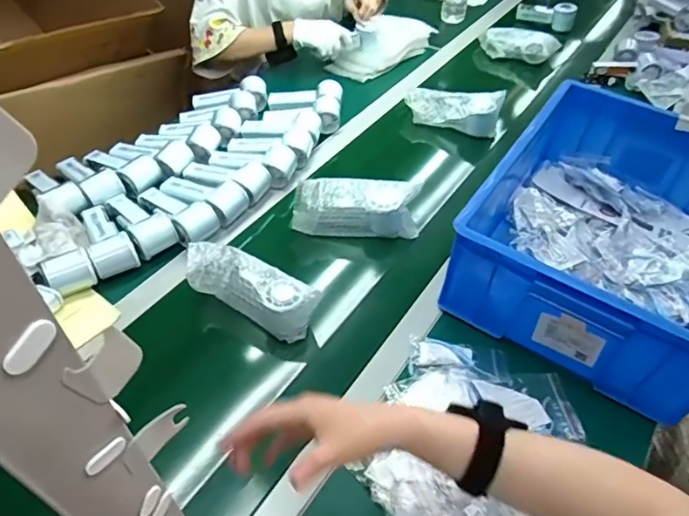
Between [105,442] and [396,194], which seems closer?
[105,442]

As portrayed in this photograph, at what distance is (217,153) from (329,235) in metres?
0.281

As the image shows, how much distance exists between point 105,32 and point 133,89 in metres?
0.135

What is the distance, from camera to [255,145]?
94.7cm

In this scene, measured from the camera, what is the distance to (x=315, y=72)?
1185 millimetres

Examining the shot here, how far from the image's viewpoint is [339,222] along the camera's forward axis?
82.0cm

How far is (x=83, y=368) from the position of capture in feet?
0.582

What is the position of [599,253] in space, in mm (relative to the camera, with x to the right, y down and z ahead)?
(396, -7, 786)

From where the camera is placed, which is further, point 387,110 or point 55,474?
point 387,110

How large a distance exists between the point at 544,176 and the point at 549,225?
0.108 metres

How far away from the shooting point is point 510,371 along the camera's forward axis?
0.660 meters

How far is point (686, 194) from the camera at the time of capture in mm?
848

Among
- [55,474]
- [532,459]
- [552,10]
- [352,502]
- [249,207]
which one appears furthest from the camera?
[552,10]

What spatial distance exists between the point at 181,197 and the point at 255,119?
25.4cm

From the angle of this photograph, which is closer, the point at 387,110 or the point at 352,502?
the point at 352,502

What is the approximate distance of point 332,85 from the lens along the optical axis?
1045mm

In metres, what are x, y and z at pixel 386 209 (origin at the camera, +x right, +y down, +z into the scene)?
(0.066, -0.076, 0.796)

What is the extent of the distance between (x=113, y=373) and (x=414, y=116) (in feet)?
3.204

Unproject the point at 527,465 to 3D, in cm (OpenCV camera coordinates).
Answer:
(13.9, 15.8, 38.6)

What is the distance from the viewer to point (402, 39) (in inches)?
46.68

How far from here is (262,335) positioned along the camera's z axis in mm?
730

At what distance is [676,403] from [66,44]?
1295 mm

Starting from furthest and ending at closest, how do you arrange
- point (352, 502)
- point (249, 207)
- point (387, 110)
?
point (387, 110)
point (249, 207)
point (352, 502)
